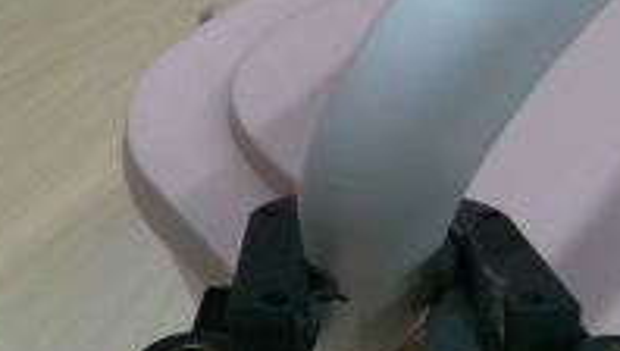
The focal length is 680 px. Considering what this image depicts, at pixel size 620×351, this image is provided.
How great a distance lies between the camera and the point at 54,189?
299 mm

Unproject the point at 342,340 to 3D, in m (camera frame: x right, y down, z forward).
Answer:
(0.005, 0.024, 0.097)

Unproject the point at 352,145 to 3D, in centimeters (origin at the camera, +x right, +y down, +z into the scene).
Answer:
(0.5, -0.3, 7.7)

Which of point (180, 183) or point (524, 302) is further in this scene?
point (180, 183)

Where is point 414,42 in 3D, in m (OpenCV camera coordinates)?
(0.011, -0.014, 0.073)

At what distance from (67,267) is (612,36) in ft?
0.722

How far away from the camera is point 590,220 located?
142 millimetres

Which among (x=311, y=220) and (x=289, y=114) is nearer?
(x=311, y=220)

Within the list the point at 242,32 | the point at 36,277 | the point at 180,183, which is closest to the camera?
the point at 180,183

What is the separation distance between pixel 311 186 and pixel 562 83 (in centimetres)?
11.0

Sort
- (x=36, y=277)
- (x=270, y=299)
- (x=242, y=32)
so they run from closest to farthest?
(x=270, y=299) → (x=242, y=32) → (x=36, y=277)

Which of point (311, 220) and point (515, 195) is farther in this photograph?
point (515, 195)

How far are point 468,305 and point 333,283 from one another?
0.060 ft

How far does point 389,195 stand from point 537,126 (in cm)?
9.7

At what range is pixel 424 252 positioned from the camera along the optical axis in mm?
88

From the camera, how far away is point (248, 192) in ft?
0.459

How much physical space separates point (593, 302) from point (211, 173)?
80 millimetres

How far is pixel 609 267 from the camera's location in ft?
0.439

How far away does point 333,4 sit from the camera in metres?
0.175

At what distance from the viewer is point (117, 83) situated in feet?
1.075

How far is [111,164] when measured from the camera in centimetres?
30.6

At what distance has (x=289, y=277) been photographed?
0.267ft

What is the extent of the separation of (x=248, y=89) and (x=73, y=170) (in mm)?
179
